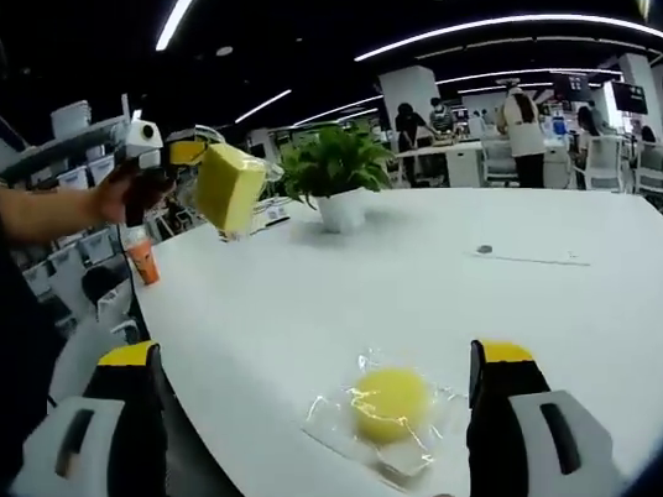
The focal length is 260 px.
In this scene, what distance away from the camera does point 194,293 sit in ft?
2.082

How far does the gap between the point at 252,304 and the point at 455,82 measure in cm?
677.1

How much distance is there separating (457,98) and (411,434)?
6.856 meters

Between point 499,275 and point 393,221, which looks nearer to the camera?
point 499,275

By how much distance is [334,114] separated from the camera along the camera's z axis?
543.2 centimetres

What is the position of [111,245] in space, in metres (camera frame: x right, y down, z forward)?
(-1.852, 0.010, 1.633)

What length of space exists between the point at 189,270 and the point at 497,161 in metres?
3.156

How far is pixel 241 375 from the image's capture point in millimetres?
343

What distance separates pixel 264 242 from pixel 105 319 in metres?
0.889

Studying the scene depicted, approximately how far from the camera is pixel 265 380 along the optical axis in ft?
1.078

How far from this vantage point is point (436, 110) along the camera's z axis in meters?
3.734

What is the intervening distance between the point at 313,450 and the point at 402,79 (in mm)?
6230

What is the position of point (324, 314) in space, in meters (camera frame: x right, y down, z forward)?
(-0.011, 0.118, 0.455)

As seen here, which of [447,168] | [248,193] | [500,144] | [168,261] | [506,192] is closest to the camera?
[248,193]

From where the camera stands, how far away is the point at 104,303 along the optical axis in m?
0.866

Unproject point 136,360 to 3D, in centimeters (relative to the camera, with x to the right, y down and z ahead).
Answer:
(-7.3, 4.5, 7.2)

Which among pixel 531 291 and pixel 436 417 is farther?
pixel 531 291

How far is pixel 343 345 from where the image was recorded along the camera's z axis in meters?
0.372

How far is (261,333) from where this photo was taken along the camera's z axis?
436mm

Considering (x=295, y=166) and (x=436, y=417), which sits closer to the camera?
(x=436, y=417)

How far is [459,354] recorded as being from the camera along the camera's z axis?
29.3 centimetres

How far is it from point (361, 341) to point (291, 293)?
22.5cm

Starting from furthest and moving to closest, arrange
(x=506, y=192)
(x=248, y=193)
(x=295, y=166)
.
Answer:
1. (x=506, y=192)
2. (x=295, y=166)
3. (x=248, y=193)
